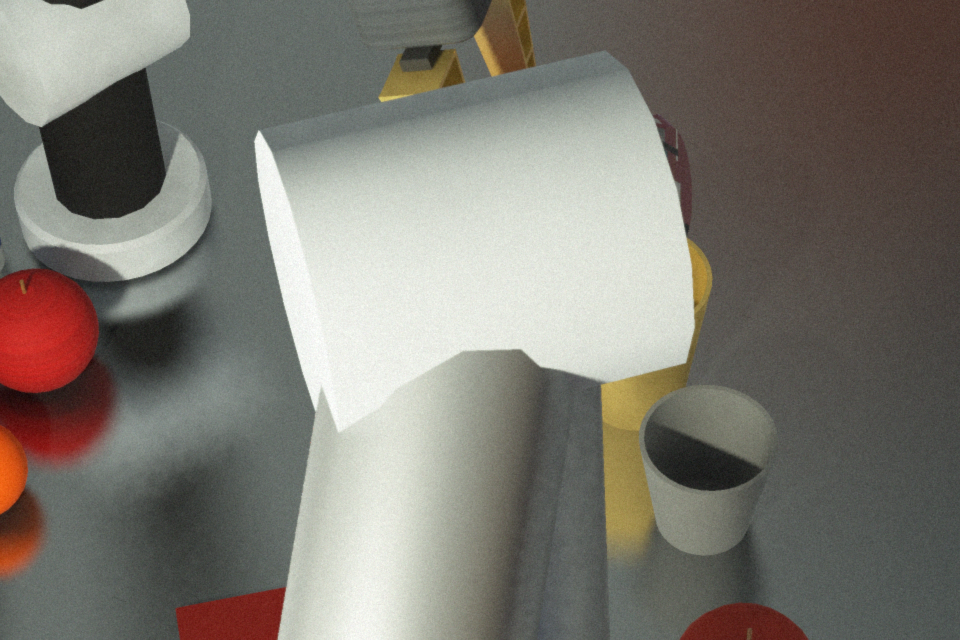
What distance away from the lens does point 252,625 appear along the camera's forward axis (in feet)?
4.165

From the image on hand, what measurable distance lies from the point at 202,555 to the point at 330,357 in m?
0.661

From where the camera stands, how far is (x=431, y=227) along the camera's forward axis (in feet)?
2.216

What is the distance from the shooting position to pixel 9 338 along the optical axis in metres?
1.344

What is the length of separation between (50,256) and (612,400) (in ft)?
1.259

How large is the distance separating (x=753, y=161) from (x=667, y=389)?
24.2cm

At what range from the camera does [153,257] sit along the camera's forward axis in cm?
144.3

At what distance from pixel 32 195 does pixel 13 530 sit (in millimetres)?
245

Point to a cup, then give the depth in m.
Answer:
(706, 458), 1.319 m

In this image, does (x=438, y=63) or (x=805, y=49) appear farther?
(x=805, y=49)

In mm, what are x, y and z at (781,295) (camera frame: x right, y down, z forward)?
(193, -16, 1429)

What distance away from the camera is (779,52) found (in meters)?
1.577

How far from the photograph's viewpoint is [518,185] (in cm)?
68.2

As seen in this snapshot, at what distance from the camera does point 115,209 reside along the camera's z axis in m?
1.436

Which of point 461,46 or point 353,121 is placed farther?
point 461,46

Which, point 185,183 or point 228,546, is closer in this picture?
point 228,546

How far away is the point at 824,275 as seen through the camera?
56.65 inches

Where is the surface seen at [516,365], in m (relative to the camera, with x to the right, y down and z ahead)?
(0.011, 0.014, 0.690)
